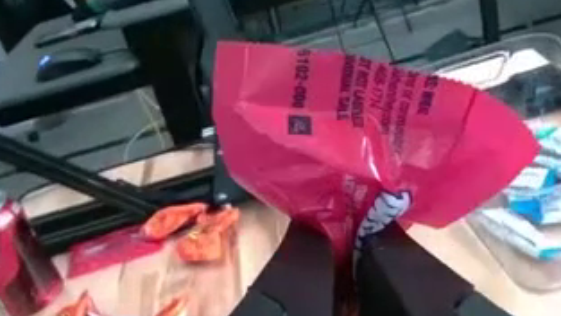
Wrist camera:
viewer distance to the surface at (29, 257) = 579 millimetres
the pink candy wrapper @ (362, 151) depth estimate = 93 millimetres
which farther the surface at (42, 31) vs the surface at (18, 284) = The surface at (42, 31)
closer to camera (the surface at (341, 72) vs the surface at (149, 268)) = The surface at (341, 72)
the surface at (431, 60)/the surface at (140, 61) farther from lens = The surface at (431, 60)
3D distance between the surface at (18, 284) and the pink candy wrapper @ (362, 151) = 565 millimetres
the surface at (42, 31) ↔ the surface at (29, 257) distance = 1077 millimetres
